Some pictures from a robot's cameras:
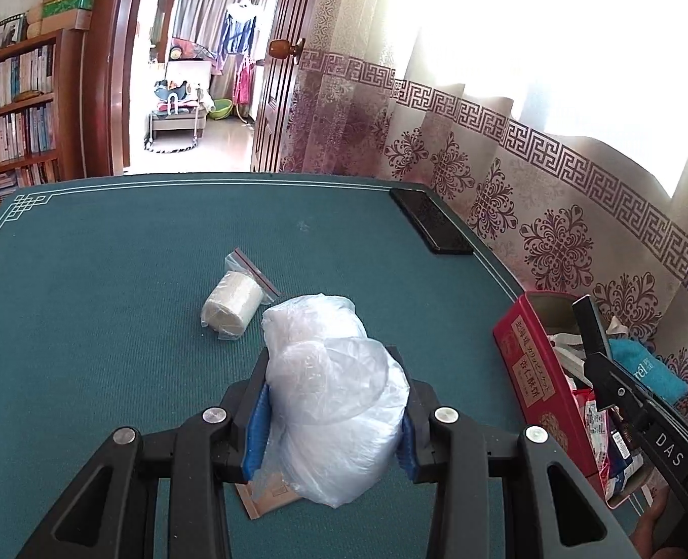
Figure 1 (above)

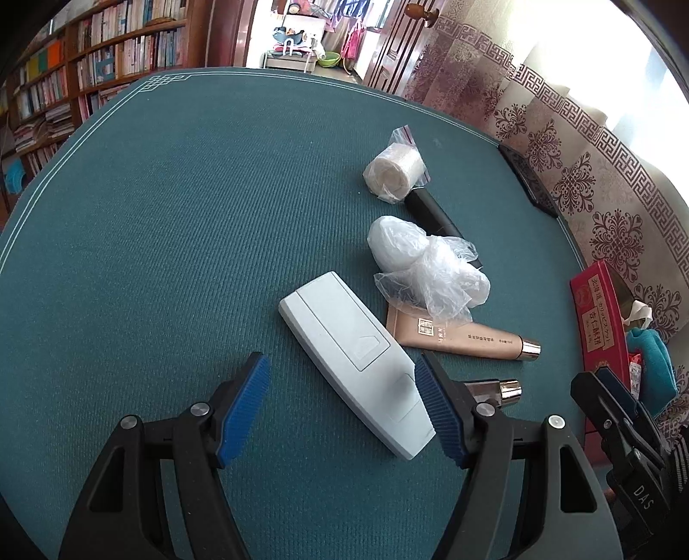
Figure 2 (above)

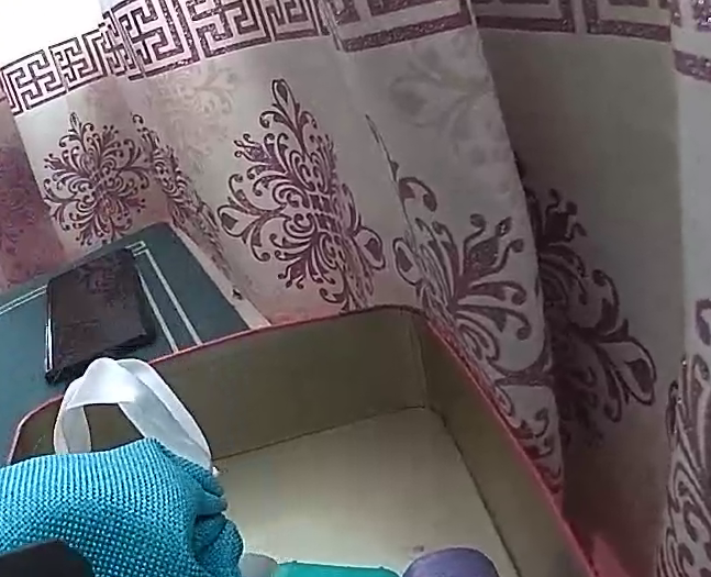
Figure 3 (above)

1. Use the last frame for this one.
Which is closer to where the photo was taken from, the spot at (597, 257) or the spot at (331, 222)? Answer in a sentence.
Comparing the spot at (597, 257) with the spot at (331, 222), the nearer to the camera is the spot at (597, 257).
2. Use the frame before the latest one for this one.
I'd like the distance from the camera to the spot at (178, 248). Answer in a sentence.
The distance from the camera to the spot at (178, 248) comes out to 137mm.
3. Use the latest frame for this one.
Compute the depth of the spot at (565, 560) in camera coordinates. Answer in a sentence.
Measured from the camera, the spot at (565, 560) is 160mm away.
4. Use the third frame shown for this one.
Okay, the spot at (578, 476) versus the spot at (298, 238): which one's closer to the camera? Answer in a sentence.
Of the spot at (578, 476) and the spot at (298, 238), nearest the camera position is the spot at (578, 476).
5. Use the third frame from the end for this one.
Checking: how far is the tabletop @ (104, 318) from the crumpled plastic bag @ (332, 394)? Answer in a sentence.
A string stretched from the tabletop @ (104, 318) to the crumpled plastic bag @ (332, 394) would measure 226mm.
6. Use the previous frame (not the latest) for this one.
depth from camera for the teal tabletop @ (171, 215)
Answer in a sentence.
The teal tabletop @ (171, 215) has a depth from the camera of 146mm.
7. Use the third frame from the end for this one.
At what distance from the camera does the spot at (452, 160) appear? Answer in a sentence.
The range from the camera to the spot at (452, 160) is 523mm.
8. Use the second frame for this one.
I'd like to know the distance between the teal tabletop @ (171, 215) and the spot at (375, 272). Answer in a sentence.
The Euclidean distance from the teal tabletop @ (171, 215) to the spot at (375, 272) measures 142mm.
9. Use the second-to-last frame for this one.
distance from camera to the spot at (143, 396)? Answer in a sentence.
From where the picture was taken, the spot at (143, 396) is about 95mm away.
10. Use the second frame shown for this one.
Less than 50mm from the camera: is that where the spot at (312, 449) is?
nope
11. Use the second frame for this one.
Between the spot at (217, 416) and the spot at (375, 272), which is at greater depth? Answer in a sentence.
Of the spot at (217, 416) and the spot at (375, 272), the more remote from the camera is the spot at (375, 272).
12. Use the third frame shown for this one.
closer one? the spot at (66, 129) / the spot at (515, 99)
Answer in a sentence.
Of the spot at (66, 129) and the spot at (515, 99), the one in front from the camera's view is the spot at (515, 99).
